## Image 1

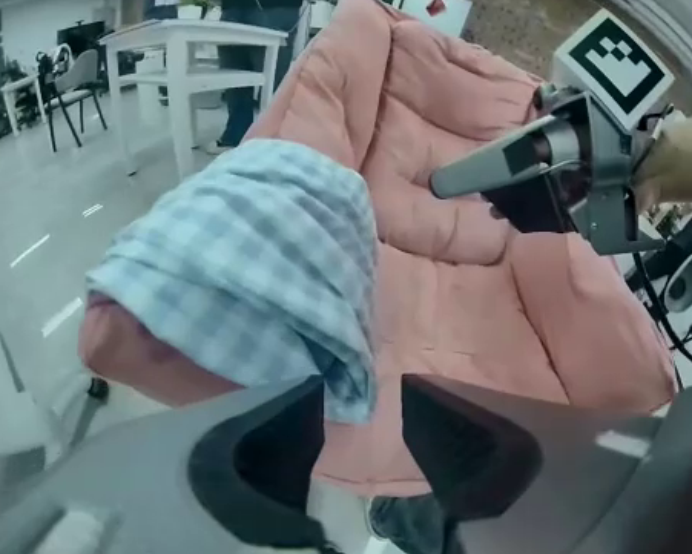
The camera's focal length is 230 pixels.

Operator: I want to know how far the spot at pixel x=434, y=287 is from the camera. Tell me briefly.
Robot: Roughly 41.2 centimeters.
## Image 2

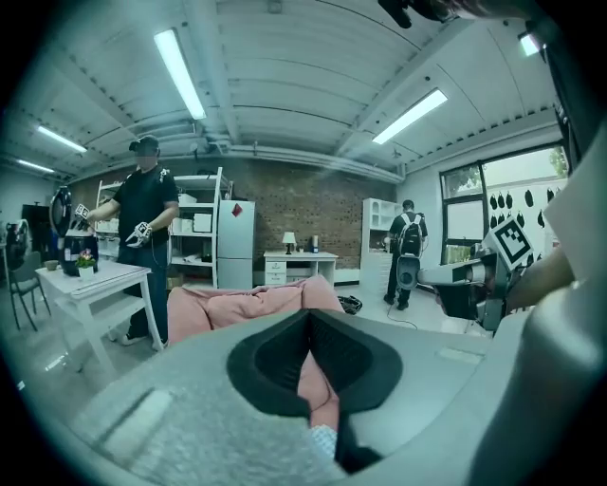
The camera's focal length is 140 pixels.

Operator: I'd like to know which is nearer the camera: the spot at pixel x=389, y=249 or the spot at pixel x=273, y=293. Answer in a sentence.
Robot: The spot at pixel x=273, y=293 is nearer the lens.
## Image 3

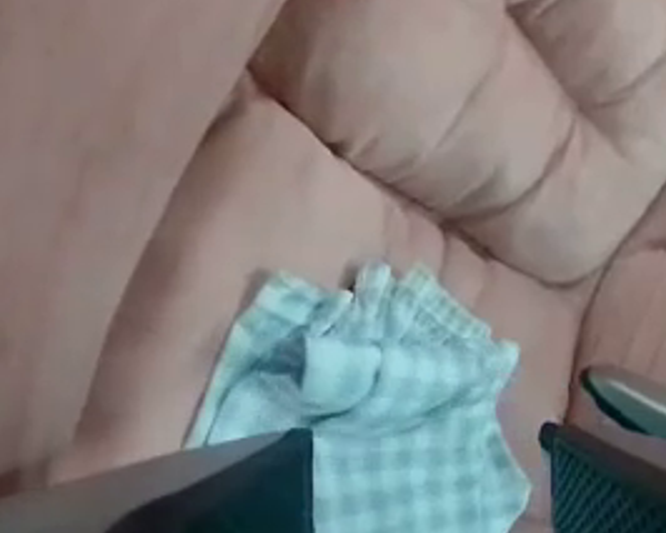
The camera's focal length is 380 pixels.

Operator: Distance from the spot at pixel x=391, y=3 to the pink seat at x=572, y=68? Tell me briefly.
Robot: Around 15.8 centimeters.
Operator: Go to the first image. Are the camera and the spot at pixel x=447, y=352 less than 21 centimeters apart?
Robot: no
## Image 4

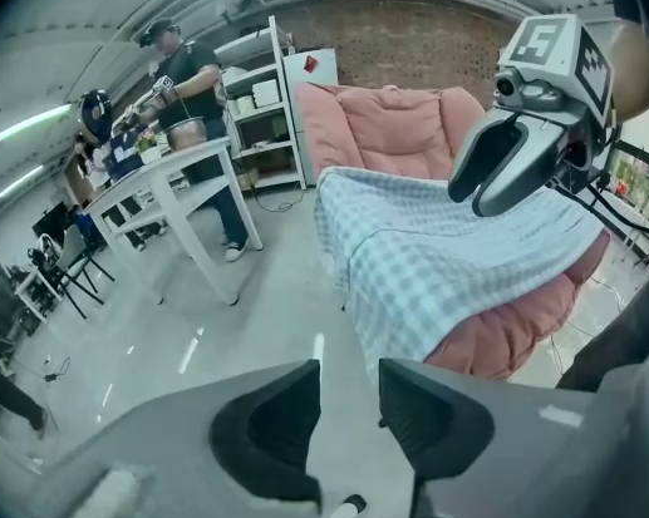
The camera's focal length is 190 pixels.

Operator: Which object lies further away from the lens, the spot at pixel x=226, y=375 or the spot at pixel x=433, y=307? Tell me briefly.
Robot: the spot at pixel x=226, y=375
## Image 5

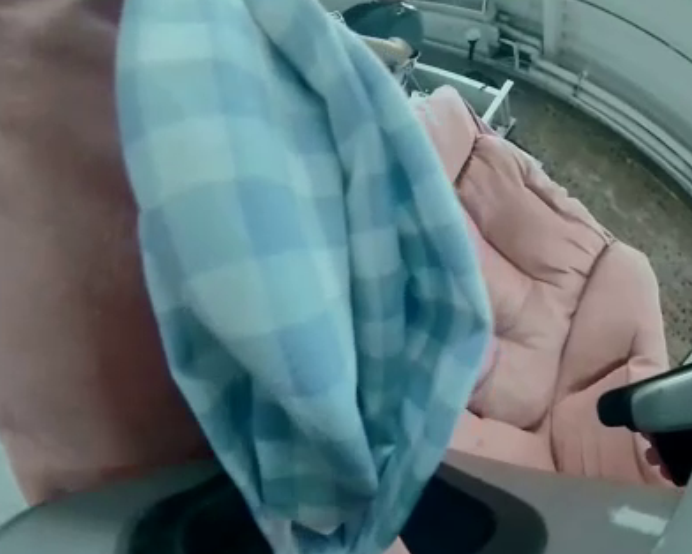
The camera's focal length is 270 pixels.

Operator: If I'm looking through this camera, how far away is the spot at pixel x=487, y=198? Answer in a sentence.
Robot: It's about 47.8 centimeters away.
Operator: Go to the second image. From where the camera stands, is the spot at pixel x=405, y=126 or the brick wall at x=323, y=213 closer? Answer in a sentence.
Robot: It looks like the spot at pixel x=405, y=126 is nearer.
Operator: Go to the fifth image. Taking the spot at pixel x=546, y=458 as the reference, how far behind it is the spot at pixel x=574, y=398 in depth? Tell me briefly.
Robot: 5.8 centimeters more distance.
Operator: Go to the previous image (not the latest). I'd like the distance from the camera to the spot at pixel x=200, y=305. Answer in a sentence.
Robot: Its depth is about 107.4 centimeters.
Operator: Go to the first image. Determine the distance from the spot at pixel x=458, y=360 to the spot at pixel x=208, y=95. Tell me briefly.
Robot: Best guess: 293.5 centimeters.
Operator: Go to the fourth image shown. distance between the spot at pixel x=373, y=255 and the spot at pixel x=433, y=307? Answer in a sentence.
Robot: It comes to 9.8 centimeters.
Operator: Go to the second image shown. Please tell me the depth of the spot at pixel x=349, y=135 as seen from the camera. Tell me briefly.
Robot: Around 207.6 centimeters.
